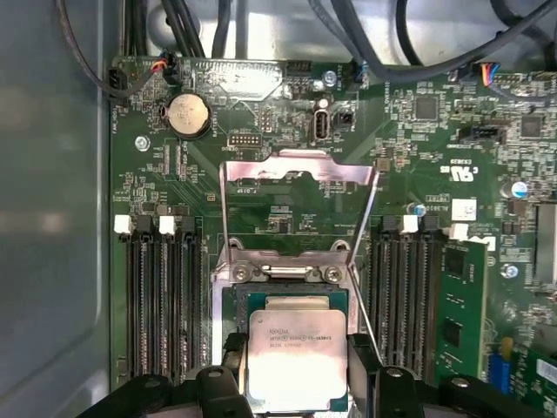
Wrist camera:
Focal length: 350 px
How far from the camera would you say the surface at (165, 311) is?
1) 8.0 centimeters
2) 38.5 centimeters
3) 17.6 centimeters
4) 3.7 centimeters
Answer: 3) 17.6 centimeters
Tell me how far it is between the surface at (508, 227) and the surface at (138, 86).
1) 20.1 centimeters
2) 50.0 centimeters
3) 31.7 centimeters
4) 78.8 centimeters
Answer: 1) 20.1 centimeters
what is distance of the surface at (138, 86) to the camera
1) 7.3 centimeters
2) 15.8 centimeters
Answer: 2) 15.8 centimeters
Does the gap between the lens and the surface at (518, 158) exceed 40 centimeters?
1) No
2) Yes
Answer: 1) No
